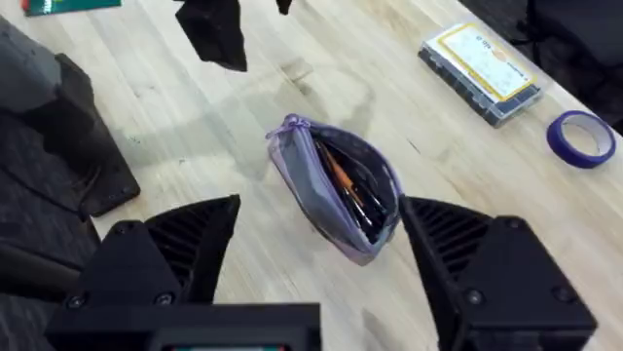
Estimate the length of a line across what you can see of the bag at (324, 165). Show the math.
Real span ≈ 21.1 cm
Opposite edges: (283, 122), (391, 236)
Apparent span = √((391 − 283)² + (236 − 122)²) = 157 px
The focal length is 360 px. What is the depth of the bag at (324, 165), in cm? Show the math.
Depth = focal length × real span ÷ apparent span = 360 × 21.1 ÷ 157 = 48.4 cm
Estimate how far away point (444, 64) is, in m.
0.61
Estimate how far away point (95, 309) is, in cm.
10.8
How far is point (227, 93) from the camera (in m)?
0.59
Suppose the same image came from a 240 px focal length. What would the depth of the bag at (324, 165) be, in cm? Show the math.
Depth = focal length × real span ÷ apparent span = 240 × 21.1 ÷ 157 = 32.3 cm
